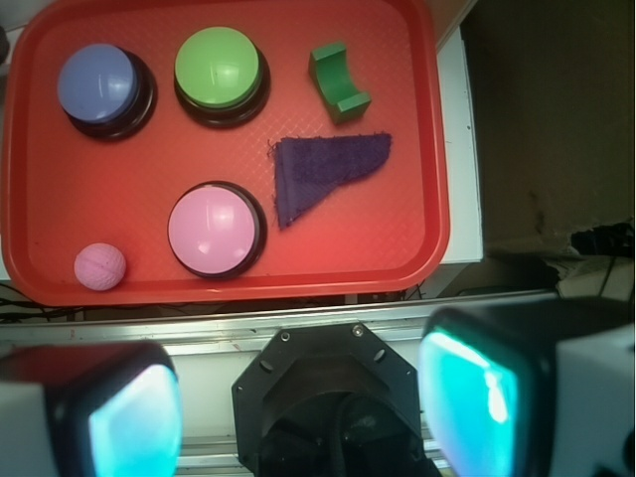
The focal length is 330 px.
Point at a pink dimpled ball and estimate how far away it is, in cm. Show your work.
Pixel: (100, 264)
Opposite edges: (82, 249), (118, 285)
Span in pixels = sqrt((118 - 82)^2 + (285 - 249)^2) = 51 px
Actual span: about 4.0 cm
Depth = focal length * actual span / span in pixels = 330 * 4.0 / 51 = 25.9 cm
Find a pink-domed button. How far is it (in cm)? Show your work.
Pixel: (216, 229)
Opposite edges: (215, 183), (215, 278)
Span in pixels = 278 - 183 = 95 px
Actual span: about 7.8 cm
Depth = focal length * actual span / span in pixels = 330 * 7.8 / 95 = 27.1 cm
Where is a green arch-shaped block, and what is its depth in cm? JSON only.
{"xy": [340, 81], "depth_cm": 28.5}
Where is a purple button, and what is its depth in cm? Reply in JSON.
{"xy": [95, 83], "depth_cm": 26.4}
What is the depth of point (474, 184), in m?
0.304
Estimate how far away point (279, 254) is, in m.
0.295
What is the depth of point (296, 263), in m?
0.295
